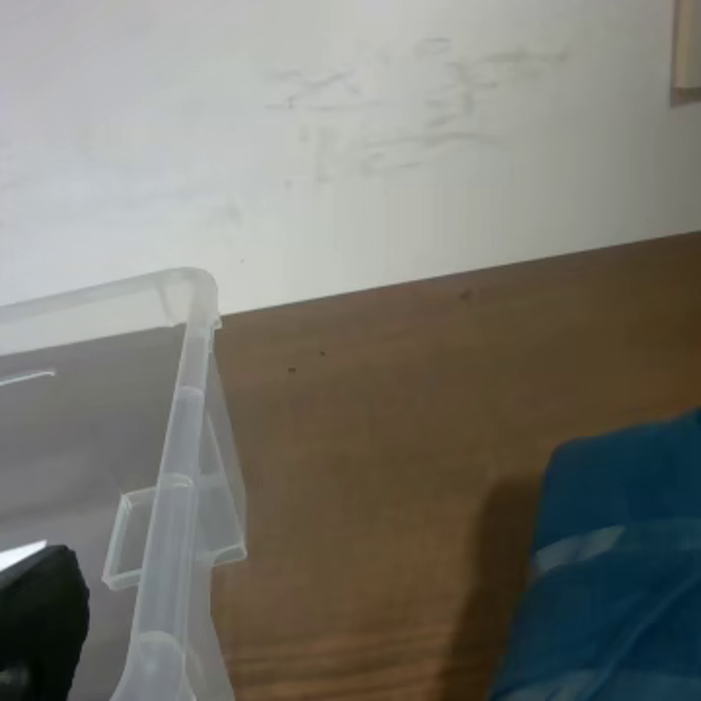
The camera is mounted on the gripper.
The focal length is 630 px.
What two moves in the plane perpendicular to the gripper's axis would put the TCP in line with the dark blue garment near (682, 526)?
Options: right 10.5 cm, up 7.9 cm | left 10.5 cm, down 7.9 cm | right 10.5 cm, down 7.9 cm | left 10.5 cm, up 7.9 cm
right 10.5 cm, down 7.9 cm
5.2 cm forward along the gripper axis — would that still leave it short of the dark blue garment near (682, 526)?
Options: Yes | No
Yes
